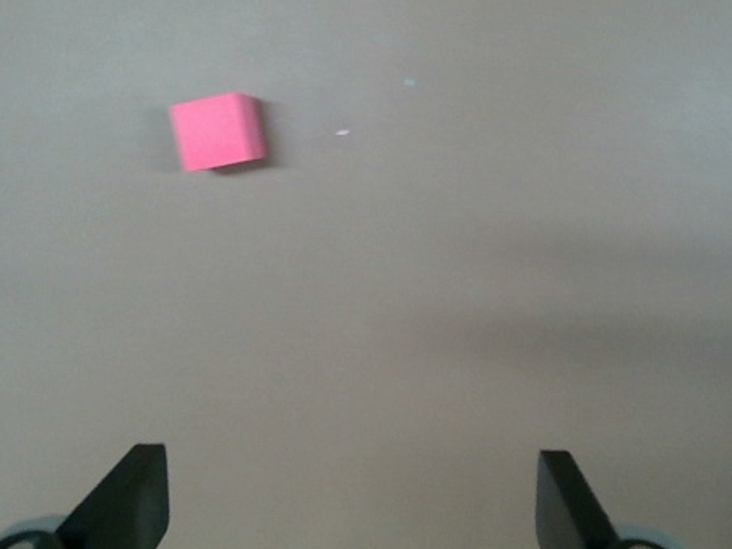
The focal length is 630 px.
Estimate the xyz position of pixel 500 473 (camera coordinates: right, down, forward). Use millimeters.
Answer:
(140, 205, 655)

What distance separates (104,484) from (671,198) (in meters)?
0.587

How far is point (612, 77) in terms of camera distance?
57.2 centimetres

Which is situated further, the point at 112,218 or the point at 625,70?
the point at 112,218

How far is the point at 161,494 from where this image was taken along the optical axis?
0.502ft

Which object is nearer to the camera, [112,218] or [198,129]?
[198,129]

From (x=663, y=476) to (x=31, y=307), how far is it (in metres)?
0.670

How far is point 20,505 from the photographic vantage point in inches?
27.47

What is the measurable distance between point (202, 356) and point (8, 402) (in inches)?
8.38

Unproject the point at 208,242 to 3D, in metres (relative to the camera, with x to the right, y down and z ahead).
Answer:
(-0.155, -0.032, 0.627)

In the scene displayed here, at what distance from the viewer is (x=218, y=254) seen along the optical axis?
0.629m

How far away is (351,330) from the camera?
2.086 ft

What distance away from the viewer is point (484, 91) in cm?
58.3

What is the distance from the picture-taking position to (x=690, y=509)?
2.137ft

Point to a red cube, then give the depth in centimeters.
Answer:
(218,132), 54.5 centimeters

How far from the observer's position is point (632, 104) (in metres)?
0.576

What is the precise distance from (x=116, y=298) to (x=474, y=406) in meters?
0.379

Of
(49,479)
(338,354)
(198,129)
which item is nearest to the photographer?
(198,129)
